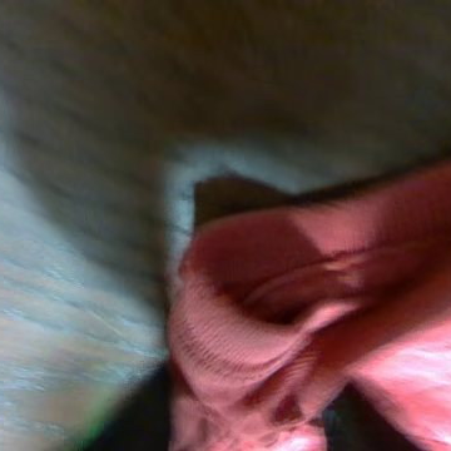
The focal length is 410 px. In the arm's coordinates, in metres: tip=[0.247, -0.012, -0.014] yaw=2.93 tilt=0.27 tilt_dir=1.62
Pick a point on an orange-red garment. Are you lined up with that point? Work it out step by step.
Orange-red garment: at (442, 292)
Going straight down, the gripper lands at: (242, 370)
Error right in the image ≈ 0.036 m
Error up in the image ≈ 0.031 m
Image right, in the arm's axes = (cos(yaw), sin(yaw)) = (cos(2.93), sin(2.93)) = (-0.978, 0.210)
Image up, in the arm's axes = (-sin(yaw), cos(yaw)) = (-0.210, -0.978)
Move = error right * image right + error up * image up = 0.036 * (-0.978, 0.210) + 0.031 * (-0.210, -0.978) = (-0.042, -0.023) m
Goal = tip + move = (0.247, -0.012) + (-0.042, -0.023) = (0.205, -0.035) m
Length of the move = sqrt((-0.042)^2 + (-0.023)^2) = 0.048 m
Lined up (within 0.02 m)? 0.048 >= 0.02, so no
